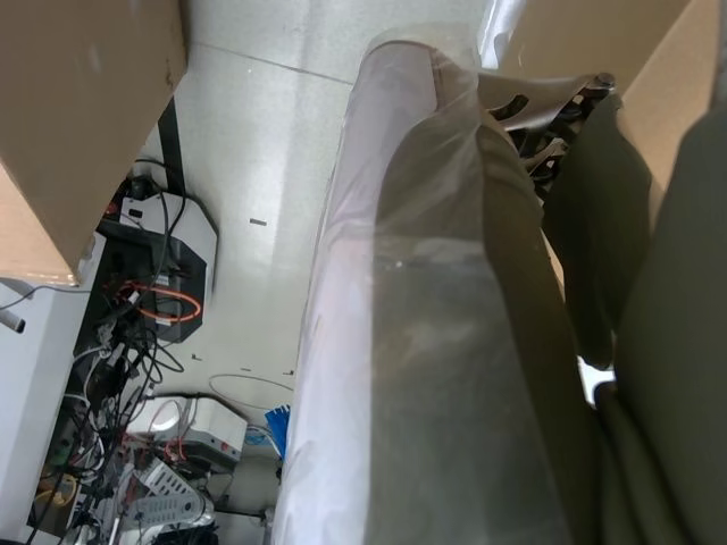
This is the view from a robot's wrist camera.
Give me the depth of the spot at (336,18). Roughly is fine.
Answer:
62 centimeters
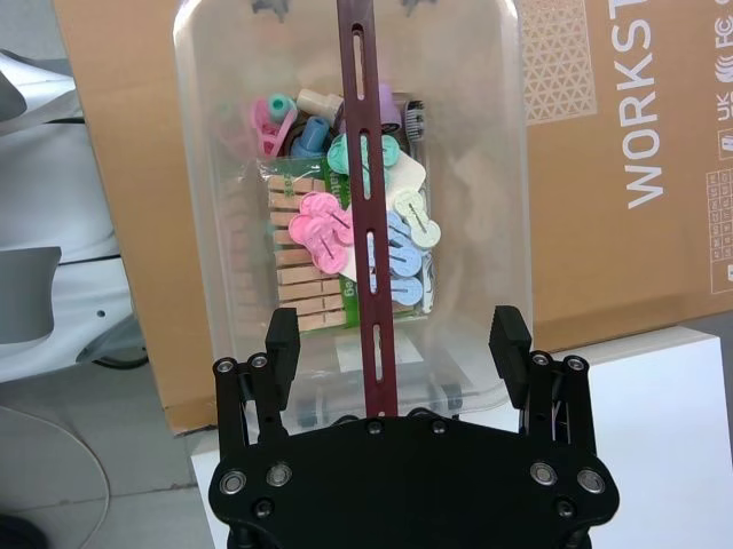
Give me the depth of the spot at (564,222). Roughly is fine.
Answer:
42 centimeters
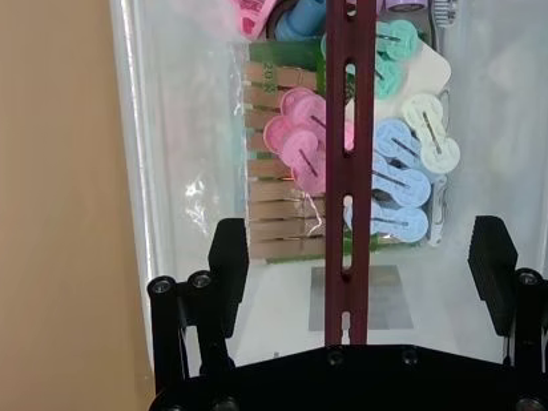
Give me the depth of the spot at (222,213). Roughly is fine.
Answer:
37 centimeters
